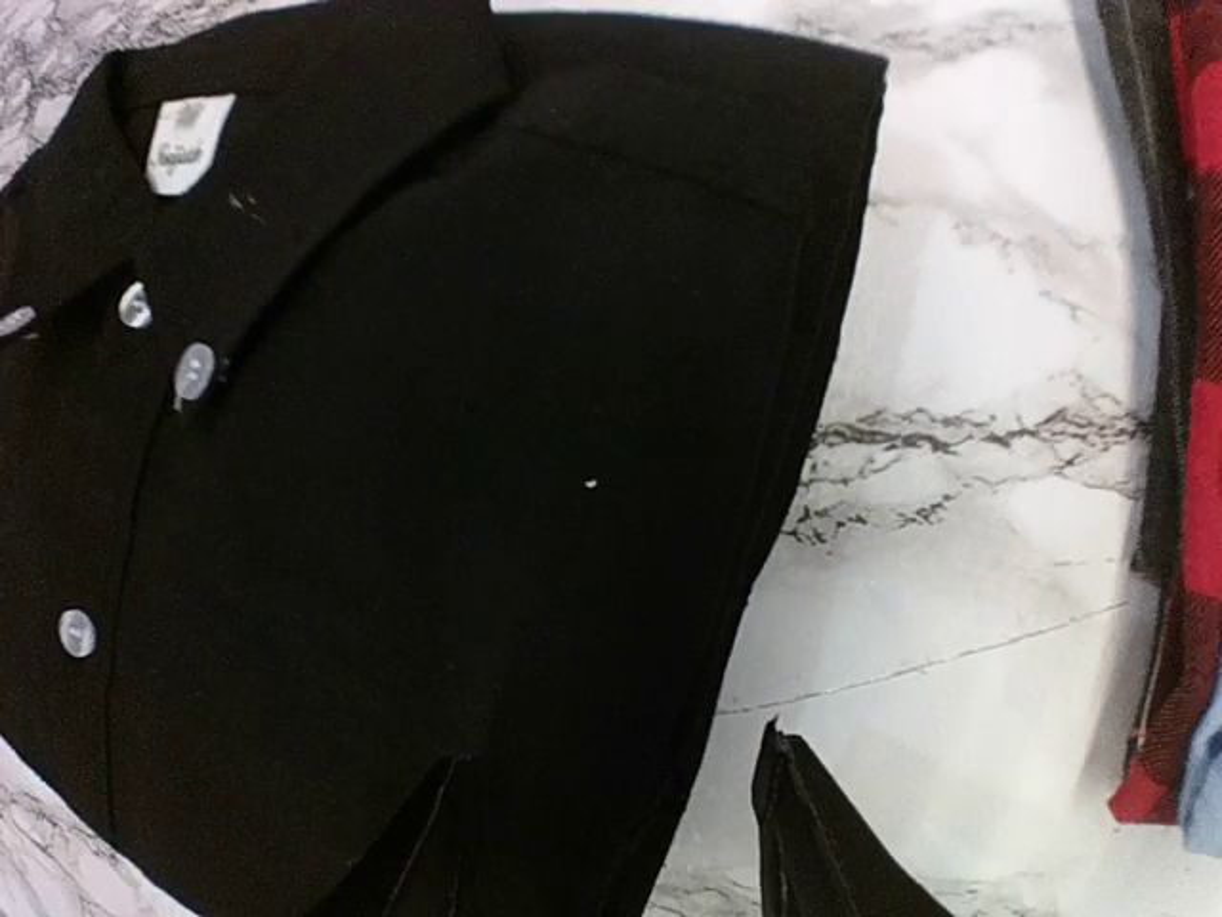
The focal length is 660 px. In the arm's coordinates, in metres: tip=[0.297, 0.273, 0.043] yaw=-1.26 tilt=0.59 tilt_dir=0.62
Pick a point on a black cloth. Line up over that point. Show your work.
Black cloth: at (510, 272)
Where the gripper would land: (617, 756)
Offset right in the image ≈ -0.018 m
Offset up in the image ≈ 0.087 m
Image right, in the arm's axes = (cos(yaw), sin(yaw)) = (cos(-1.26), sin(-1.26)) = (0.306, -0.952)
Image up, in the arm's axes = (-sin(yaw), cos(yaw)) = (0.952, 0.306)
Move = offset right · image right + offset up · image up = -0.018 · (0.306, -0.952) + 0.087 · (0.952, 0.306) = (0.077, 0.044) m
New position = tip + move = (0.297, 0.273) + (0.077, 0.044) = (0.374, 0.317) m
Distance to move = √(0.077² + 0.044²) = 0.089 m
Lined up before the move (within 0.02 m)? 0.089 ≥ 0.02, so no
